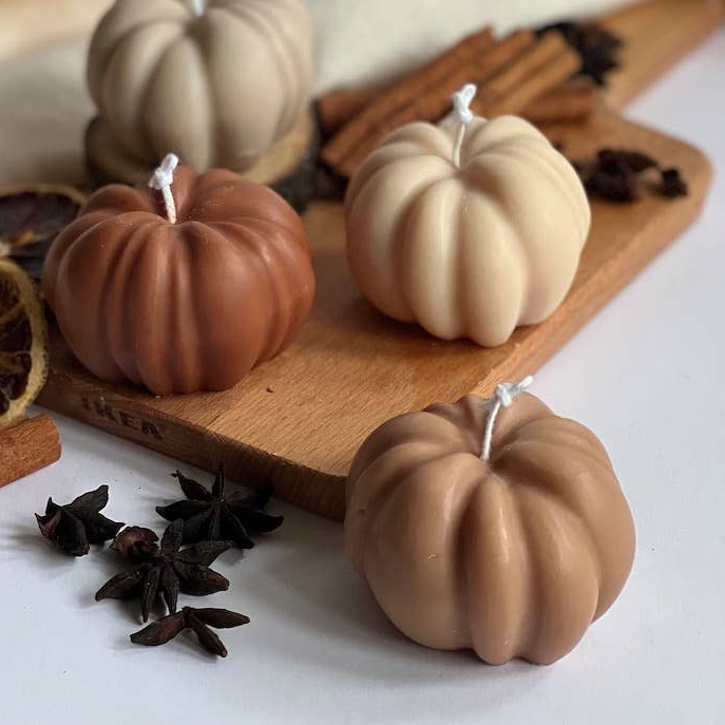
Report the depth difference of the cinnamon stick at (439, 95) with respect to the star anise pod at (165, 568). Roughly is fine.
Subtracting the depth of the star anise pod at (165, 568) from that of the cinnamon stick at (439, 95) gives 15 cm.
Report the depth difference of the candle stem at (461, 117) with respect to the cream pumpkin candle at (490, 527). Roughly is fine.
Subtracting the depth of the cream pumpkin candle at (490, 527) from that of the candle stem at (461, 117) gives 9 cm.
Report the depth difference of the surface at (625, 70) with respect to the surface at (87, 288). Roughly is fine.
Subtracting the depth of the surface at (87, 288) from that of the surface at (625, 70) gives 16 cm.
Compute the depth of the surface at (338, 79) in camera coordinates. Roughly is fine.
From the look of it, the surface at (338, 79) is 67 cm from the camera.
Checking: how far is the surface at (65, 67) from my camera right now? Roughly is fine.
Looking through the camera, the surface at (65, 67) is about 67 cm away.
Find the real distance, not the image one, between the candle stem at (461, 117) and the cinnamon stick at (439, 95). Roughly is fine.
From the candle stem at (461, 117) to the cinnamon stick at (439, 95) it is 9 cm.
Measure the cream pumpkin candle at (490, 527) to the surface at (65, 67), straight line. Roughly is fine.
Going straight from the cream pumpkin candle at (490, 527) to the surface at (65, 67) covers 24 cm.
